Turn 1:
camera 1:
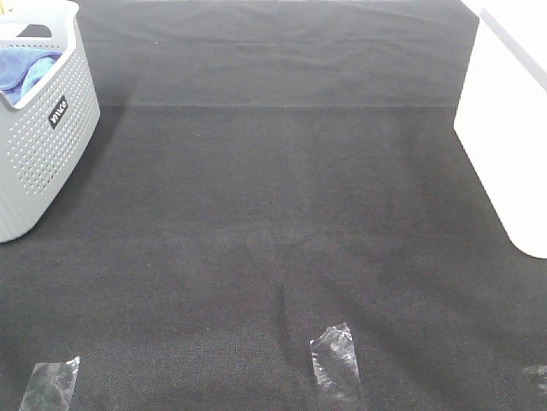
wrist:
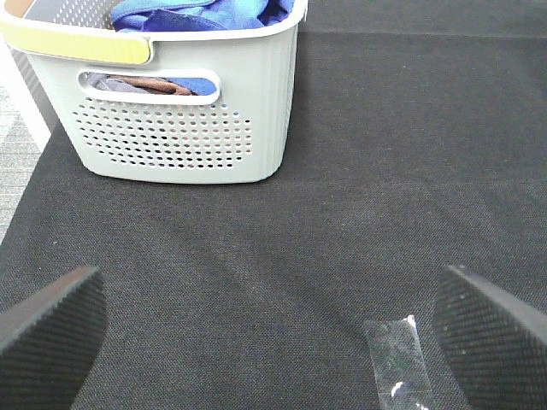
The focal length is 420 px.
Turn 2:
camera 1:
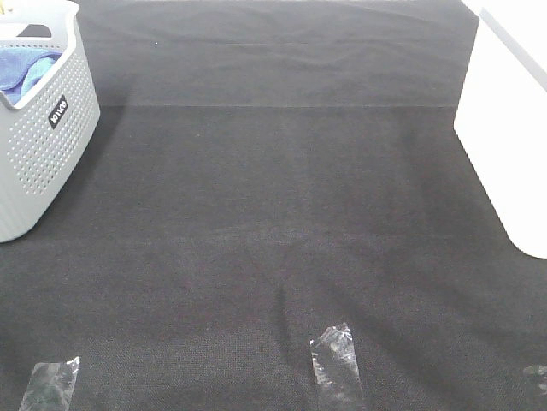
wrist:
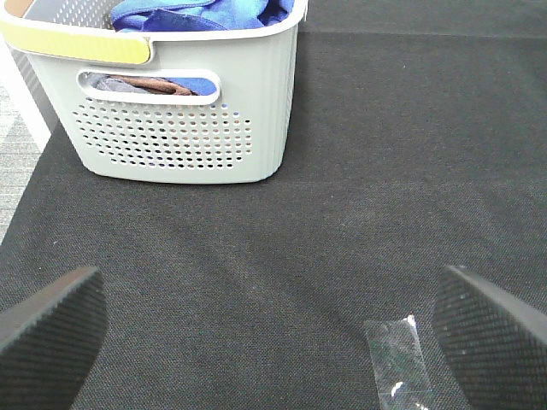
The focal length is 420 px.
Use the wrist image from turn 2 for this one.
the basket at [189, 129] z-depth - 40cm.
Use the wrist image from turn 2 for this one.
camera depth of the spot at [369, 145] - 52cm.
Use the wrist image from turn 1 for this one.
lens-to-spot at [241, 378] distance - 34cm.
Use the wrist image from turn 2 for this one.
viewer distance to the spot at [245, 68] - 35cm.
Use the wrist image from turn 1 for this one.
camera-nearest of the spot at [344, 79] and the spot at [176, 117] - The spot at [176, 117].
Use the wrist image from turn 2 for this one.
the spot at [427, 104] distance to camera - 57cm.
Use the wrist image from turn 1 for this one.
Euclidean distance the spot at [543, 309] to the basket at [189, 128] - 36cm.
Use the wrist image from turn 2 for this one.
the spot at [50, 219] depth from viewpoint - 44cm.
